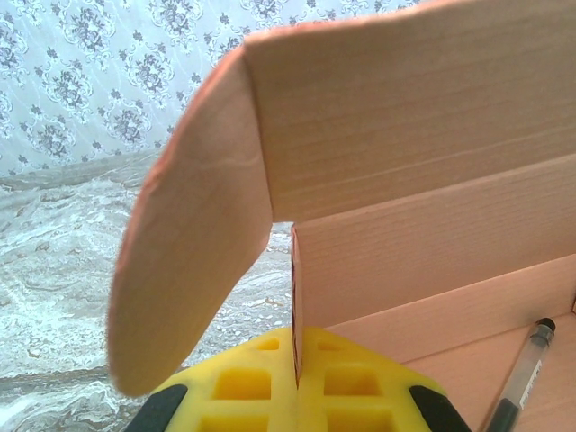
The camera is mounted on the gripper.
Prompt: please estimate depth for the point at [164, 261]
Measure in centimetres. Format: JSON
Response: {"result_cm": 5.1}

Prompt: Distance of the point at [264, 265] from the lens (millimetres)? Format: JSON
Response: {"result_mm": 259}

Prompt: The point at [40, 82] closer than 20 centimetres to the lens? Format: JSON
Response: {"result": false}

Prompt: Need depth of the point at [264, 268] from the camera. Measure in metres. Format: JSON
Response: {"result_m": 0.256}

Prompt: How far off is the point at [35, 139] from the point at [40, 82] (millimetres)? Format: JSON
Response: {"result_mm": 89}

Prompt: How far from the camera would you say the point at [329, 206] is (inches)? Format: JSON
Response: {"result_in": 2.9}

